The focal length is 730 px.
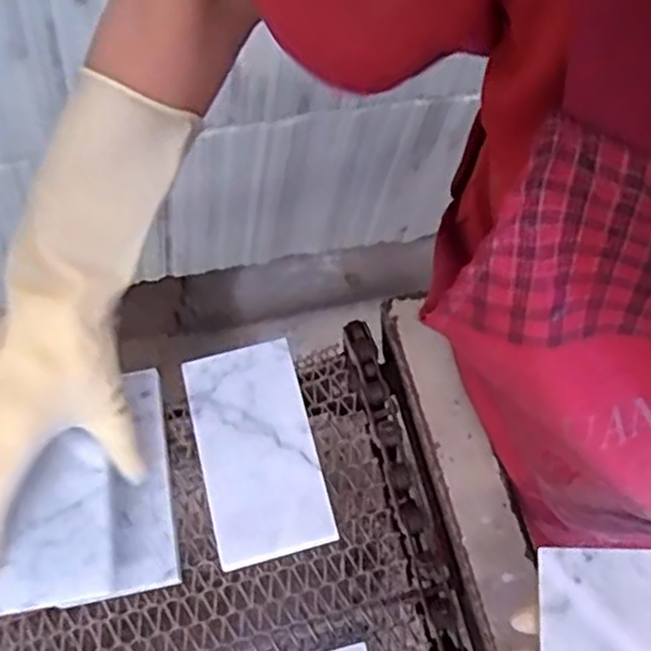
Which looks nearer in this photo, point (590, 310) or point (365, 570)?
point (590, 310)

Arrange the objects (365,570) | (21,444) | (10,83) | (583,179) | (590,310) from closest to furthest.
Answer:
(583,179)
(590,310)
(21,444)
(365,570)
(10,83)

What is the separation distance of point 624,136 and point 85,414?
1.138ft

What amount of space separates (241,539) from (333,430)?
0.102 m

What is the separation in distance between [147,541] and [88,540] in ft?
0.171

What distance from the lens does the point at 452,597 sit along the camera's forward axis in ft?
1.501

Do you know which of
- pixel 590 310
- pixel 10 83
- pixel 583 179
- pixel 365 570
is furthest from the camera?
pixel 10 83

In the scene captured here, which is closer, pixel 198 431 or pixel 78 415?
pixel 78 415

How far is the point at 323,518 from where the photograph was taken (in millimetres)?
480

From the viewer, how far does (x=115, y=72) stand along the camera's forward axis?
0.415m

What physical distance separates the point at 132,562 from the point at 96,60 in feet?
0.982

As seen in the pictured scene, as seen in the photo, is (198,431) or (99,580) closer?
(99,580)

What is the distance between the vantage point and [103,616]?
479 millimetres

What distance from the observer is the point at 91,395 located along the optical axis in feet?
1.468

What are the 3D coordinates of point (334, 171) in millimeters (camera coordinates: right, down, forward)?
(17, -212, 1078)

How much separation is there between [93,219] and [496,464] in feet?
0.963

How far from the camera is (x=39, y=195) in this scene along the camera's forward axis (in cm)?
43.7

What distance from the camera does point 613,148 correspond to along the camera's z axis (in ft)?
0.705

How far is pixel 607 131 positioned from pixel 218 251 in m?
1.096

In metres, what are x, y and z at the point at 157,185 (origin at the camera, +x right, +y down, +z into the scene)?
(-0.092, -0.075, 0.432)

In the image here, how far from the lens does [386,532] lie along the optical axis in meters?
0.488

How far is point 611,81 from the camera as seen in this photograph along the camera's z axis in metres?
0.204

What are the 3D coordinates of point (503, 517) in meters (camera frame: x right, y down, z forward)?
(0.119, 0.128, 0.464)
